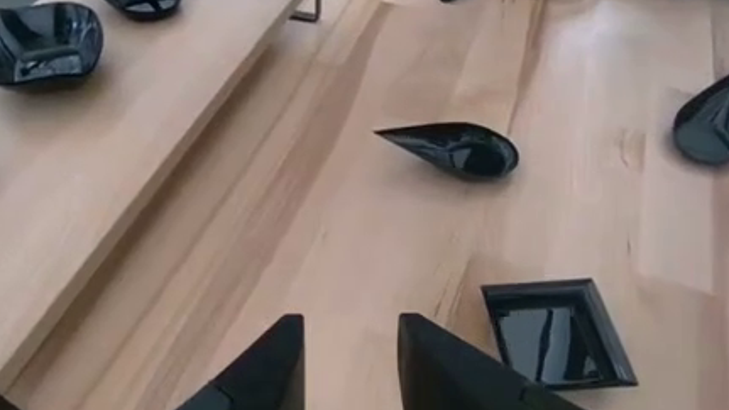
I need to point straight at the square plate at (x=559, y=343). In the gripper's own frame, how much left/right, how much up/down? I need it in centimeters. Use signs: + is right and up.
(12.3, -9.0)
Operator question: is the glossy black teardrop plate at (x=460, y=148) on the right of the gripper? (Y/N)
Y
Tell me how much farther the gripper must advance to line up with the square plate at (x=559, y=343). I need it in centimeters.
15.7
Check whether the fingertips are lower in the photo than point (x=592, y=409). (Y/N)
N
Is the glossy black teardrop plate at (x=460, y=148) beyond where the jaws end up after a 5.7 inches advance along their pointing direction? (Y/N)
Y
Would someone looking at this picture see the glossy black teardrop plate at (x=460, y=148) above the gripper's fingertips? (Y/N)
Y
